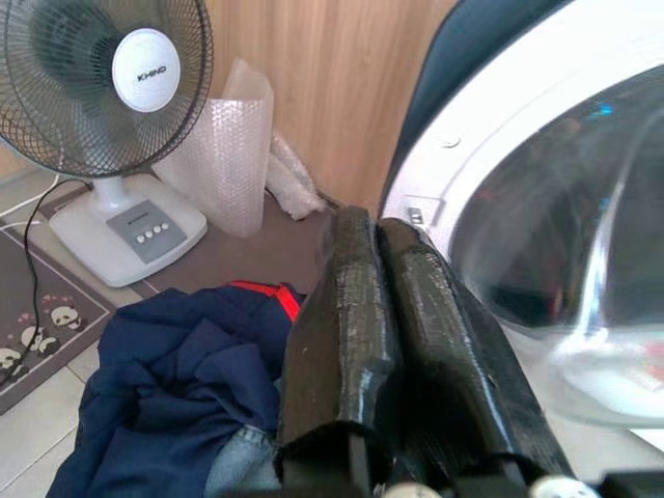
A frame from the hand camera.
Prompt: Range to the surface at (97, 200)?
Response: 84.0 cm

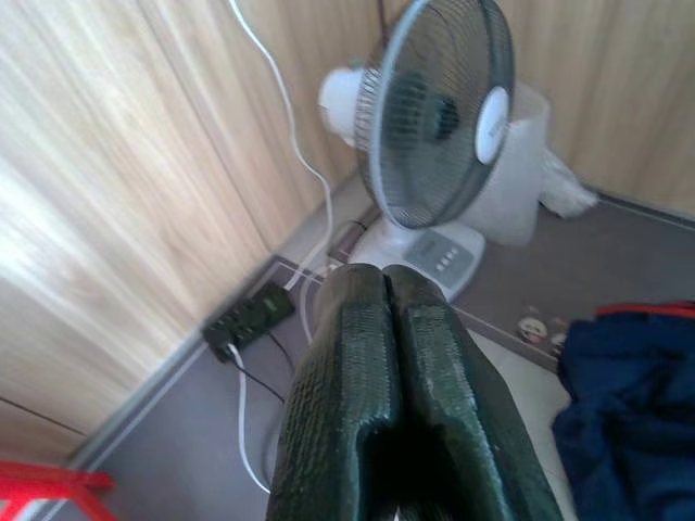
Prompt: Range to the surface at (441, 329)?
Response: 6.7 cm

